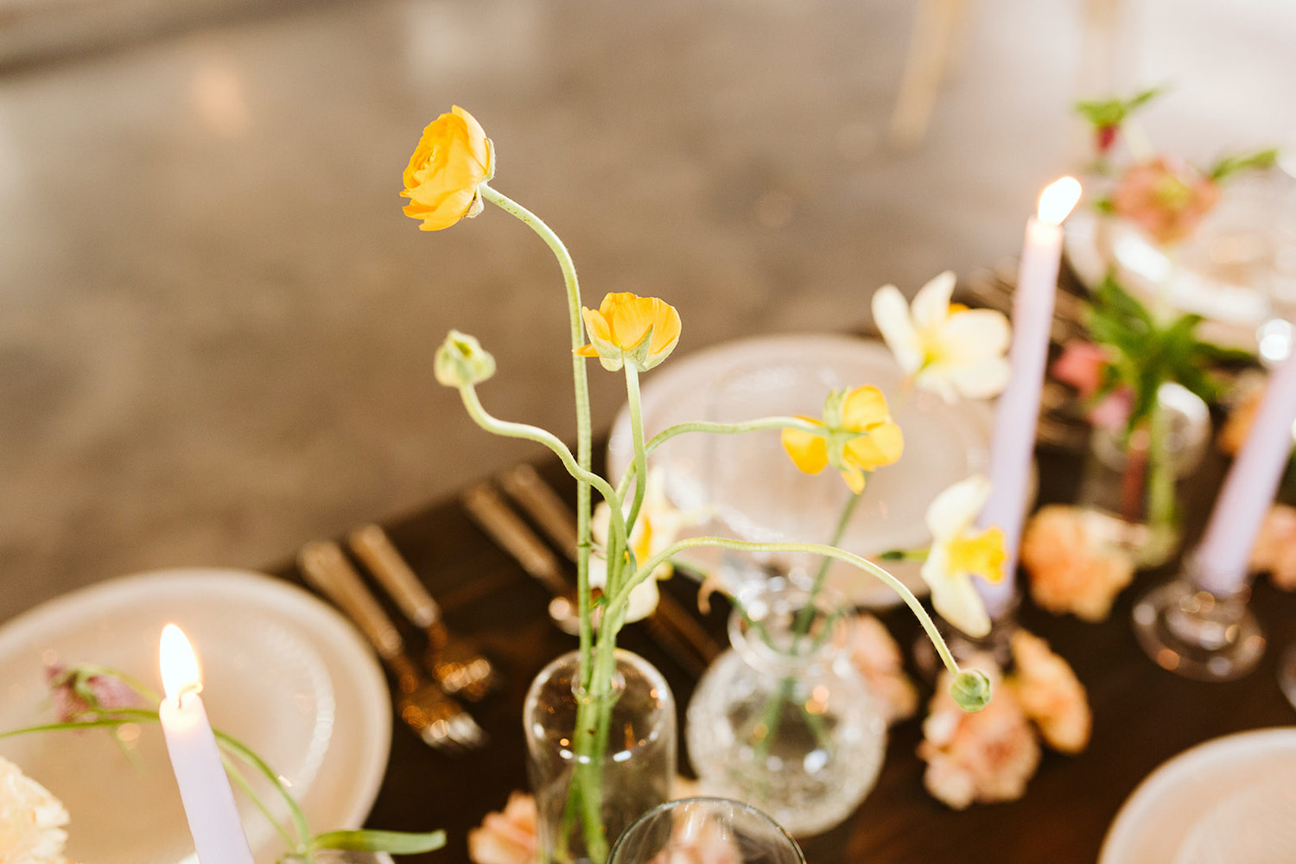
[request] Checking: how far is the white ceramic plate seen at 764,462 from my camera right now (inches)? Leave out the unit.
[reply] 37.2
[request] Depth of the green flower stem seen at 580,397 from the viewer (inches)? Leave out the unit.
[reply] 25.7
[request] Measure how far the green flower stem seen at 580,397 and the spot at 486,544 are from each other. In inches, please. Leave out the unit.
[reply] 14.7
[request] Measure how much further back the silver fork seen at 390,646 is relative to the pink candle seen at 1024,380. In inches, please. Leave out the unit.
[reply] 5.5
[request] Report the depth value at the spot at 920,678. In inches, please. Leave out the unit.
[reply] 36.4
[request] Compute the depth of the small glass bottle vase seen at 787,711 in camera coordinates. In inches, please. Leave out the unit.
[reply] 33.2
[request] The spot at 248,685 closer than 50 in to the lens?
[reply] Yes
